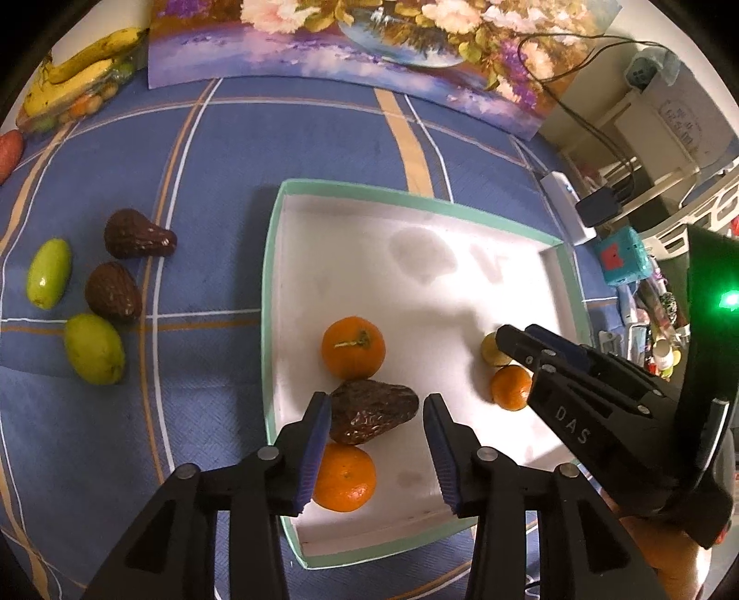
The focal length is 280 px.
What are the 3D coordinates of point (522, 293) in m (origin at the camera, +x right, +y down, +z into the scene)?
(0.142, -0.030, 0.244)

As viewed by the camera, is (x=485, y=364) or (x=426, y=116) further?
(x=426, y=116)

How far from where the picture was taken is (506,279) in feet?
0.79

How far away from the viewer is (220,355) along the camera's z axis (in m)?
0.15

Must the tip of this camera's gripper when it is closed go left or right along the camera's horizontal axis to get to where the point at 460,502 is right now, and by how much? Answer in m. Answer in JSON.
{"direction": "right", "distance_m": 0.023}

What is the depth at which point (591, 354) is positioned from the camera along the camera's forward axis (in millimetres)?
144

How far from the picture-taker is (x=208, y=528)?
0.05m

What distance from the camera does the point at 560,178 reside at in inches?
12.64

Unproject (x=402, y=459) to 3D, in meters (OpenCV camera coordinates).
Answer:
(0.018, 0.087, 0.165)

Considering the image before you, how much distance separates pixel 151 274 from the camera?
5.53 inches

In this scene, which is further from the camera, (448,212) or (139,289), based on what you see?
(448,212)

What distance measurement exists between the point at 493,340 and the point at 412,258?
8.5 centimetres

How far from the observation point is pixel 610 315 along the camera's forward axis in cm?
32.1

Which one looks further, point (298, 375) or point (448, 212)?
point (448, 212)

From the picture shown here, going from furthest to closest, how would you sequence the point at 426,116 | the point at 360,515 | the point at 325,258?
the point at 426,116 → the point at 325,258 → the point at 360,515

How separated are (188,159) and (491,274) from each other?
0.915 feet

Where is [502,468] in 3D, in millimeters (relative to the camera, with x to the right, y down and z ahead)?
(37, 41, 68)

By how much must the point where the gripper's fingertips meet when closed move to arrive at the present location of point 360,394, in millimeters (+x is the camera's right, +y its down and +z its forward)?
(-6, 0, 7)

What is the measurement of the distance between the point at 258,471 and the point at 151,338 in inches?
4.98

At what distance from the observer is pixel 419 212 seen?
20.5 cm

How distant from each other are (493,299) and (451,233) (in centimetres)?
6.7

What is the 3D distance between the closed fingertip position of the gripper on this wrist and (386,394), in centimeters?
1.4

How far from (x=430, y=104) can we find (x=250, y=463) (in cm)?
42.2

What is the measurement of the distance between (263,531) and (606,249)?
519mm

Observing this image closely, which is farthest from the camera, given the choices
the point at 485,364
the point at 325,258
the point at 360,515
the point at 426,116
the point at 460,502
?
the point at 426,116

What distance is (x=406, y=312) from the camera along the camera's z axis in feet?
0.63

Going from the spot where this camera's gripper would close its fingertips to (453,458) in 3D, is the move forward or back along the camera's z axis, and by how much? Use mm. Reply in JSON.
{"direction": "back", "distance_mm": 53}
